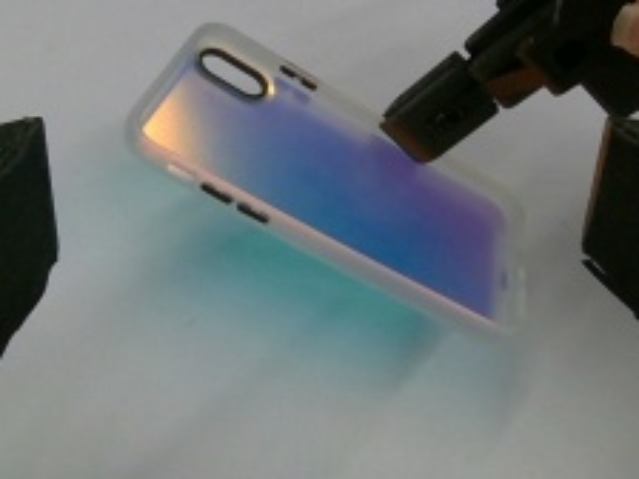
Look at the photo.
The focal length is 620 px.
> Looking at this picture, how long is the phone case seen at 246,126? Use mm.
I'd guess 147 millimeters.
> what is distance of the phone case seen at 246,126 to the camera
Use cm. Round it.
Approximately 22 centimeters.
